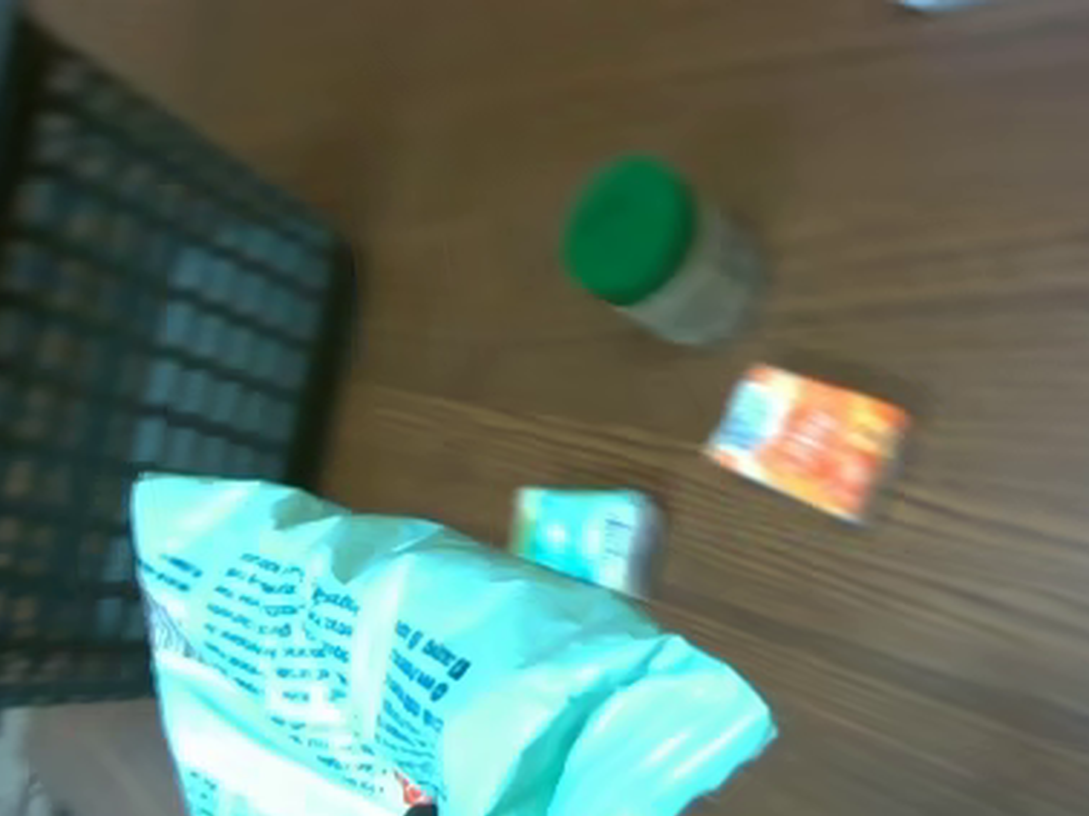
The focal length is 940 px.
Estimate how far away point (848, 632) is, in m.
0.405
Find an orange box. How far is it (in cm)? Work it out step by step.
Position in the image: (808, 436)
Opposite edges: (730, 401), (888, 471)
Apparent span = √((888 - 730)² + (471 - 401)²) = 173 px
Physical span ≈ 7.8 cm
Depth = focal length · physical span / apparent span = 940 · 7.8 / 173 = 42.4 cm
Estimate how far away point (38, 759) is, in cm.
88.7
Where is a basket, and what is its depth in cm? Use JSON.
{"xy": [79, 286], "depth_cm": 50.7}
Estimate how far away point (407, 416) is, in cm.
62.6
